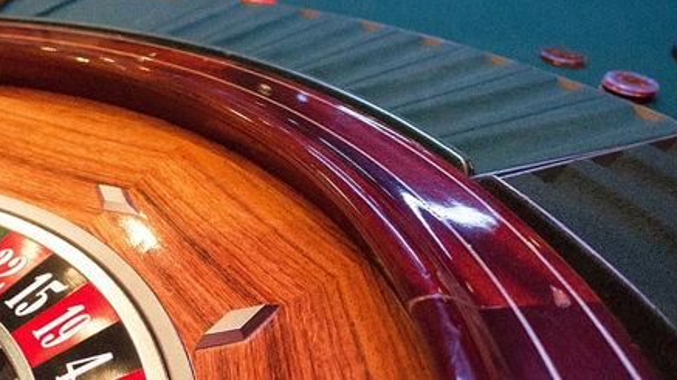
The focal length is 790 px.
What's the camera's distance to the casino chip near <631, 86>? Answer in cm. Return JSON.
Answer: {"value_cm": 52.7}
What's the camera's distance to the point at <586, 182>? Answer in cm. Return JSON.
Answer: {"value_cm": 38.8}
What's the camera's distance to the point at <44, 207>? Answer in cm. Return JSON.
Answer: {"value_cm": 38.0}
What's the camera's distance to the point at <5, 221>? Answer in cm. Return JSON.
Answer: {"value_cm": 37.6}
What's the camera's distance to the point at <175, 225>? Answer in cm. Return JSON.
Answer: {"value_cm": 36.9}
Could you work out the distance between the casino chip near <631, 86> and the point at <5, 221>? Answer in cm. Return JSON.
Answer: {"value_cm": 40.1}
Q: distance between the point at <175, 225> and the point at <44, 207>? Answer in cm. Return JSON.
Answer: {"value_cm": 6.6}
